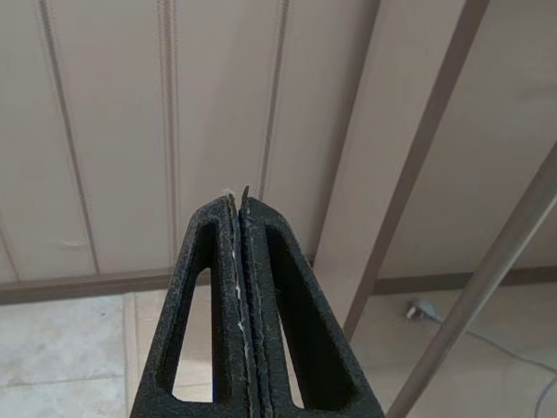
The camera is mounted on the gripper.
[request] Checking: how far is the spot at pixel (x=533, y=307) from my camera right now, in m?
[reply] Its depth is about 1.053 meters.
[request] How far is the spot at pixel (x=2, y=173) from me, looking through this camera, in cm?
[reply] The spot at pixel (x=2, y=173) sits about 73.9 centimeters away.
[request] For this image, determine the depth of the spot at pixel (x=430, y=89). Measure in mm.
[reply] Maybe 540 millimeters.
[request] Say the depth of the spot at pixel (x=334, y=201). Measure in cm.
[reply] 88.3 centimeters.
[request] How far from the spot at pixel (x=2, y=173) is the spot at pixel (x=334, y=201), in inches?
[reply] Around 17.9 inches, point to point.
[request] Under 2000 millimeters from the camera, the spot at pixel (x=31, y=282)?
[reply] yes
